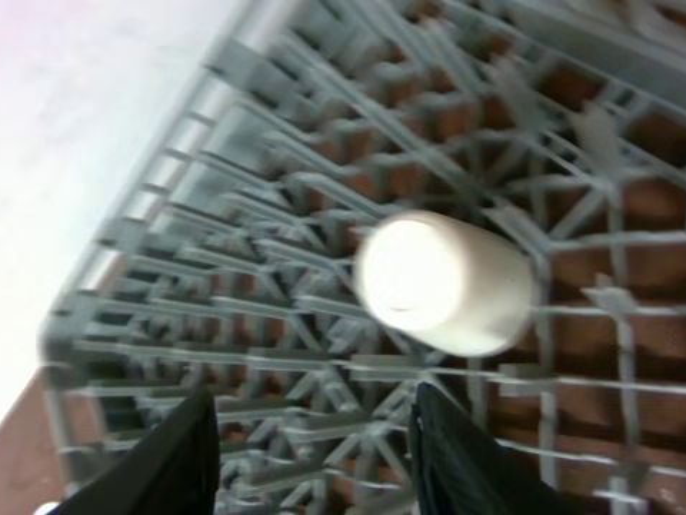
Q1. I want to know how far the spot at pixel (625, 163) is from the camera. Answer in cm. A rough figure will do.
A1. approximately 27 cm

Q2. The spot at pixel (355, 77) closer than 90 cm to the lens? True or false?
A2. true

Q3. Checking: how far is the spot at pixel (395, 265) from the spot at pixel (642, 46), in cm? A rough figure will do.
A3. approximately 19 cm

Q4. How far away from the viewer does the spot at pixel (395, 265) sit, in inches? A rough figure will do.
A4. approximately 9 in

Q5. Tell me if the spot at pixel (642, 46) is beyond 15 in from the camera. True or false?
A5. false

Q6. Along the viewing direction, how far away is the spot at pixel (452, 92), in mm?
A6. approximately 333 mm

